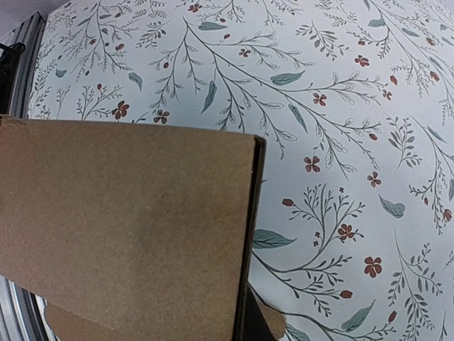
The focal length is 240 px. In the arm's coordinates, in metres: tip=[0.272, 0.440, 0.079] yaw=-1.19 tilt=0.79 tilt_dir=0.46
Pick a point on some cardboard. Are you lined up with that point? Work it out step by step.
Cardboard: at (126, 219)
Where the gripper would land if it went straight down: (231, 294)
Error right in the picture ≈ -0.022 m
Error up in the picture ≈ 0.026 m
Picture right, in the arm's axes = (cos(yaw), sin(yaw)) = (cos(-1.19), sin(-1.19)) = (0.372, -0.928)
Picture up, in the arm's axes = (-sin(yaw), cos(yaw)) = (0.928, 0.372)
Move = error right × picture right + error up × picture up = -0.022 × (0.372, -0.928) + 0.026 × (0.928, 0.372) = (0.016, 0.030) m
Target = tip + move = (0.272, 0.440) + (0.016, 0.030) = (0.288, 0.470) m
Distance to move = √(0.016² + 0.030²) = 0.034 m
Lined up (within 0.02 m)? 0.034 ≥ 0.02, so no
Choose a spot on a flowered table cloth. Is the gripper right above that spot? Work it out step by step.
Flowered table cloth: at (344, 82)
Where the gripper would land if it went straight down: (231, 294)
Error right in the picture ≈ 0.107 m
Error up in the picture ≈ 0.162 m
Picture right, in the arm's axes = (cos(yaw), sin(yaw)) = (cos(-1.19), sin(-1.19)) = (0.372, -0.928)
Picture up, in the arm's axes = (-sin(yaw), cos(yaw)) = (0.928, 0.372)
Move = error right × picture right + error up × picture up = 0.107 × (0.372, -0.928) + 0.162 × (0.928, 0.372) = (0.190, -0.039) m
Target = tip + move = (0.272, 0.440) + (0.190, -0.039) = (0.462, 0.401) m
Distance to move = √(0.190² + (-0.039)²) = 0.194 m
Lined up (within 0.02 m)? 0.194 ≥ 0.02, so no
